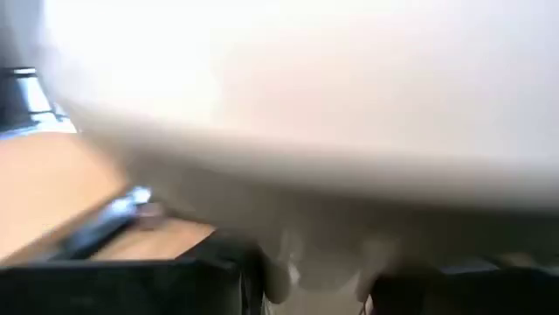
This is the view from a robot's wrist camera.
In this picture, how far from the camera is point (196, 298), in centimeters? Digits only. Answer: 3.8
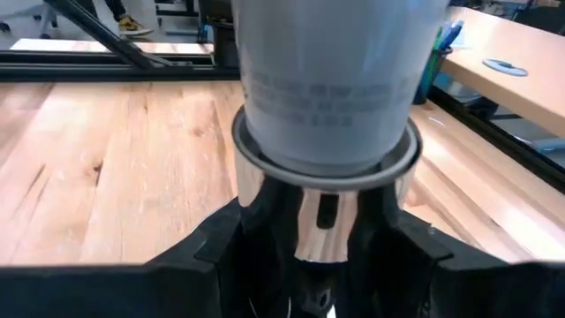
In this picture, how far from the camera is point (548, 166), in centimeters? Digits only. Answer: 37.9
